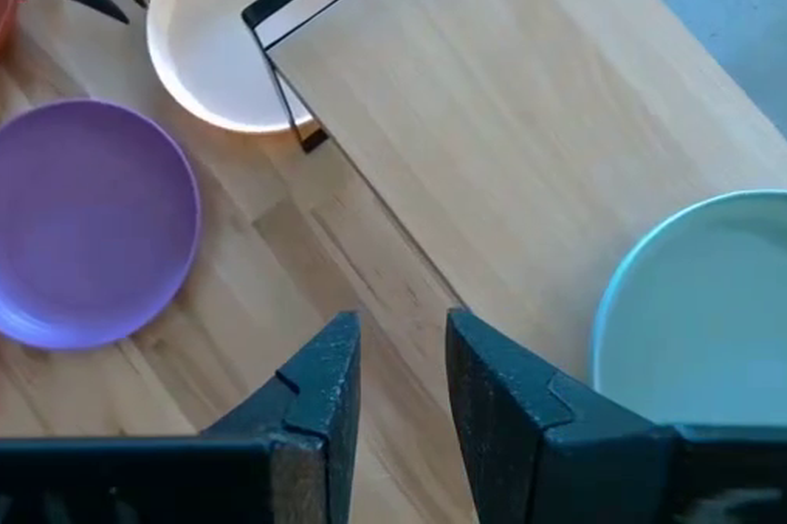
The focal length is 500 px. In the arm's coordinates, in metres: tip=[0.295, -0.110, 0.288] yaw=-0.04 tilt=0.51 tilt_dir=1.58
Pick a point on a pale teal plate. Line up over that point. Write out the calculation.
Pale teal plate: pixel (721, 307)
Going straight down, the gripper lands at: (381, 323)
Gap right in the picture: about 0.176 m
Gap up in the picture: about 0.010 m
Picture right, in the arm's axes = (cos(yaw), sin(yaw)) = (cos(-0.04), sin(-0.04)) = (0.999, -0.040)
Picture up, in the arm's axes = (-sin(yaw), cos(yaw)) = (0.040, 0.999)
Move = gap right * picture right + gap up * picture up = 0.176 * (0.999, -0.040) + 0.010 * (0.040, 0.999) = (0.176, 0.003) m
New position = tip + move = (0.295, -0.110) + (0.176, 0.003) = (0.471, -0.107) m
Length of the move = sqrt(0.176^2 + 0.003^2) = 0.176 m
Lined up already (within 0.02 m)? 0.176 >= 0.02, so no
